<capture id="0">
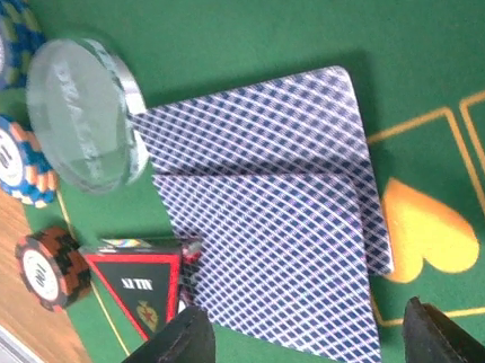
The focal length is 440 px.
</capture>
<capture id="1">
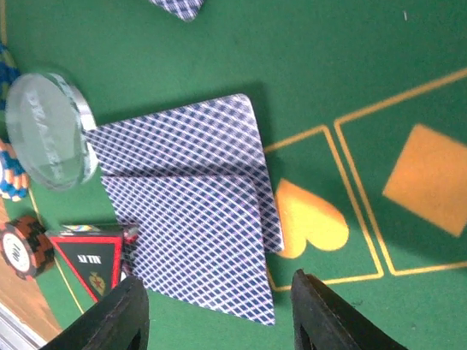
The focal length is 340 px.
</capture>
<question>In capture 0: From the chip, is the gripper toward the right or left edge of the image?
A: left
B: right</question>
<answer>B: right</answer>
